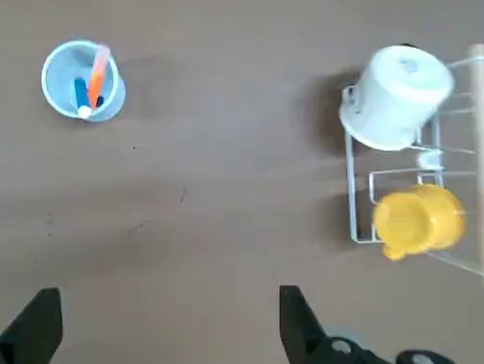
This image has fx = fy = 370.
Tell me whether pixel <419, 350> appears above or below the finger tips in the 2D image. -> below
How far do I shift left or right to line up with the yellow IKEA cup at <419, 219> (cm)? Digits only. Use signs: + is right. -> 24.3
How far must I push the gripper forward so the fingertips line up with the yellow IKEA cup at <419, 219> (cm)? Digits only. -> 22.7
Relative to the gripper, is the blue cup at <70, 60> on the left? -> yes
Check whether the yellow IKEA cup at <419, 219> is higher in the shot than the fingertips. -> yes
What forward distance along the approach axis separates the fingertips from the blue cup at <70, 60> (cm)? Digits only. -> 32.0
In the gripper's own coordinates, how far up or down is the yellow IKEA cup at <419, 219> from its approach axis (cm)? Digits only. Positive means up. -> -3.5
